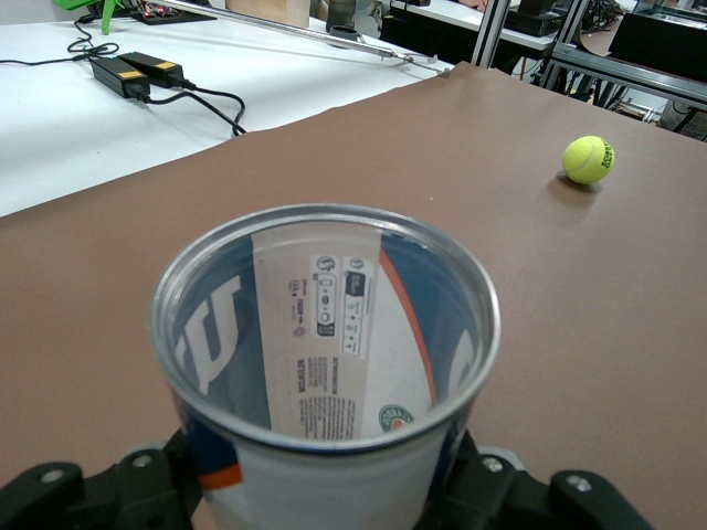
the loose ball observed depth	60.0 cm
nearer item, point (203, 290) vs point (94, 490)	Point (94, 490)
